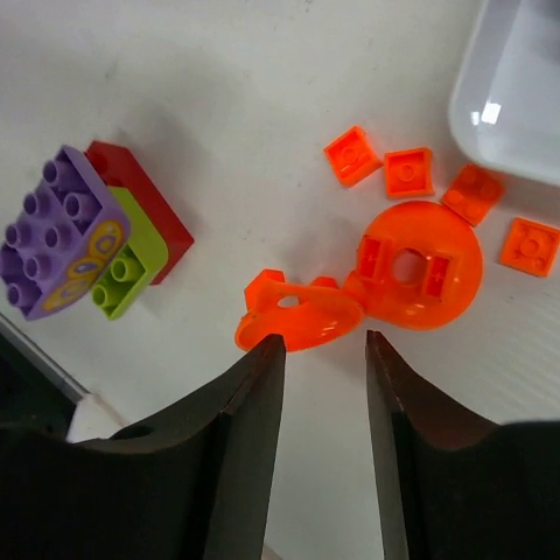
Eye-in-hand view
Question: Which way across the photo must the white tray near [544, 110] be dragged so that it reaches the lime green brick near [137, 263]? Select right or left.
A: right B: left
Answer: B: left

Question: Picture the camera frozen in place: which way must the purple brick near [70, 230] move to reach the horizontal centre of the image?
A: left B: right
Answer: B: right

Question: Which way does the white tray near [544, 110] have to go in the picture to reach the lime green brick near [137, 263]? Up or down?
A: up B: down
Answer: B: down

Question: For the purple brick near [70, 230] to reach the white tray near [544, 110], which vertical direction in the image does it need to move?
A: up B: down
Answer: A: up

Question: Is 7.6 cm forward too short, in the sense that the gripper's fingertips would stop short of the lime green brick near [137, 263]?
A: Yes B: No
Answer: B: No

